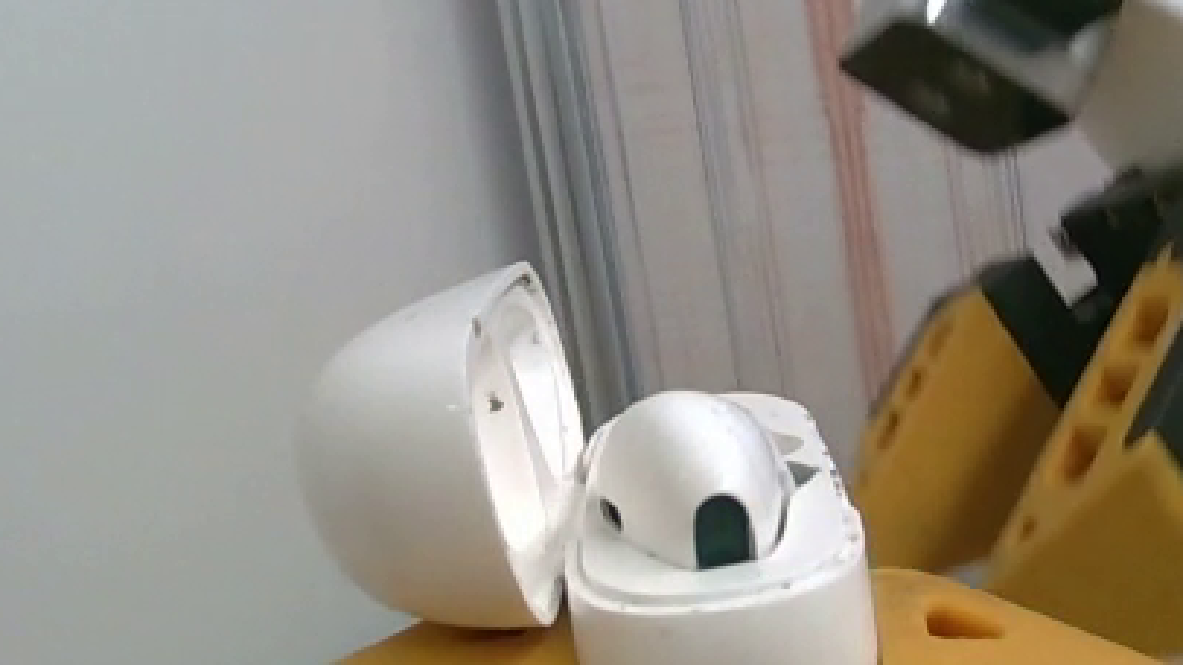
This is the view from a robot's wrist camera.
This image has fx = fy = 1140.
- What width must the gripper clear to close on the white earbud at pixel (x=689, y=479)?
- 1.4 centimeters
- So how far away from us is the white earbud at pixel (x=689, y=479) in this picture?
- 7.2 centimeters
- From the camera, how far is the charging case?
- 7.1 centimeters
